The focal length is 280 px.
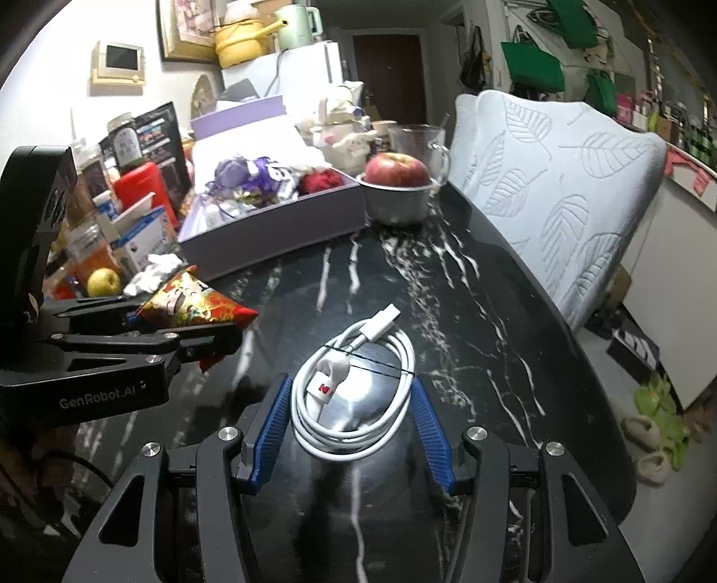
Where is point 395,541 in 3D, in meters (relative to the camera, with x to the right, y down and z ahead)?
(0.021, 0.116, 0.098)

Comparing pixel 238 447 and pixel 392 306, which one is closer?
pixel 238 447

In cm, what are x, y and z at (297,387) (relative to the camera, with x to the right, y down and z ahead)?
(-2.4, 3.5, 11.4)

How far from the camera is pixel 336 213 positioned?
307 millimetres

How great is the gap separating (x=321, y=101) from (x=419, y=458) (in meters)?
0.514

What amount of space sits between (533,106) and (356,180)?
0.420m

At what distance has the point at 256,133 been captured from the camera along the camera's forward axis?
0.484m

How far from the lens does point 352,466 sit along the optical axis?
5.23 inches

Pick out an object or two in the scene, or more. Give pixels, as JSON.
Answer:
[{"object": "coiled white charging cable", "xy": [353, 403]}, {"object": "glass mug", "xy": [416, 139]}]

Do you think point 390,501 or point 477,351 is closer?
point 390,501

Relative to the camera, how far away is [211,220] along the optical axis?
37.1 centimetres

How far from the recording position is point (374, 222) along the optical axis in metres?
0.340

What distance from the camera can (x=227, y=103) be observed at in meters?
0.547

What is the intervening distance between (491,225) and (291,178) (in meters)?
0.281

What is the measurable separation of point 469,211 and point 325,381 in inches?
13.20

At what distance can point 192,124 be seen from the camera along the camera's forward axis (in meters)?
0.446

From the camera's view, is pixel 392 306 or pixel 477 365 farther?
pixel 477 365

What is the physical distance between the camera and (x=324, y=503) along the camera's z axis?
11.8cm
